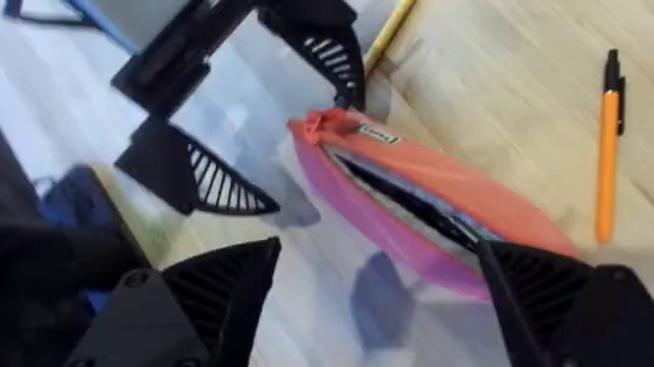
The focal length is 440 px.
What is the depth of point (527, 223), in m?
0.278
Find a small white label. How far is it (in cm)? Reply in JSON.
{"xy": [367, 131], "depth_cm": 30.7}
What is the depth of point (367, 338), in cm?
36.0
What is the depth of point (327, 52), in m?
0.297
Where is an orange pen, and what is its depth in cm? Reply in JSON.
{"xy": [613, 97], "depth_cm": 31.3}
